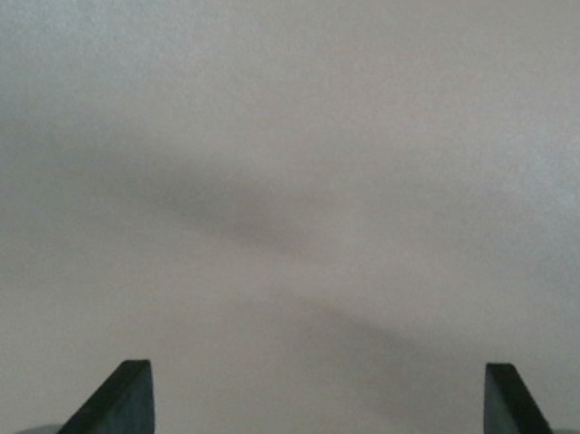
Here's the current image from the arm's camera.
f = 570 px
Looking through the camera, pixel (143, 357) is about 274 millimeters away.
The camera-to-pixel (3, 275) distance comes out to 269 millimeters.
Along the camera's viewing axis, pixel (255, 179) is 253 millimeters out.
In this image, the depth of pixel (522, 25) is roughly 233 millimeters.
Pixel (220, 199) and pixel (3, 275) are 103 millimeters apart.
